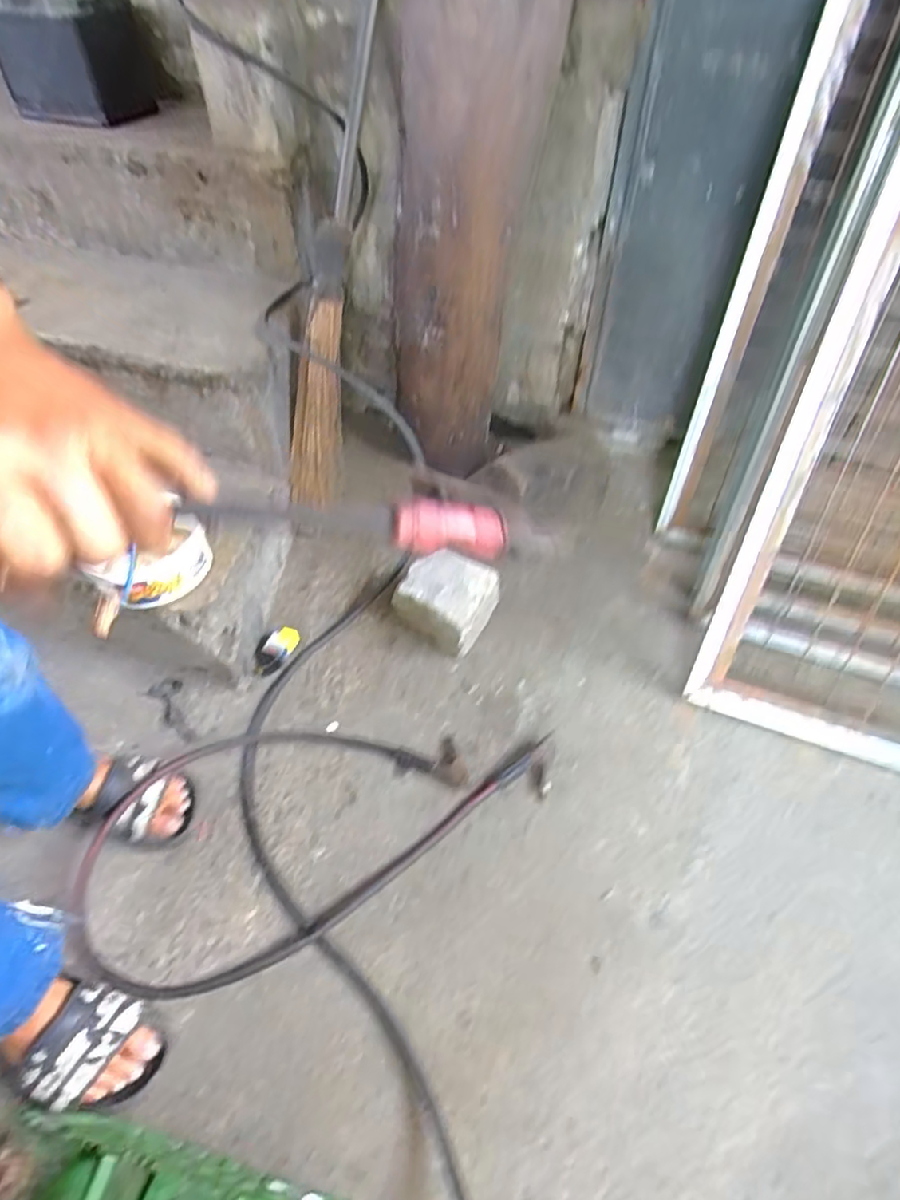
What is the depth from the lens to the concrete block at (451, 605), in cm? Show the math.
Edges: (491, 566), (437, 650)
Actual size parallel to the image plane ~ 18.1 cm
Size in the image = sqrt((491 - 437)**2 + (650 - 566)**2) = 100 px
Focal length ~ 630 px
Distance = focal length * actual size / size in the image = 630 * 18.1 / 100 = 114.0 cm
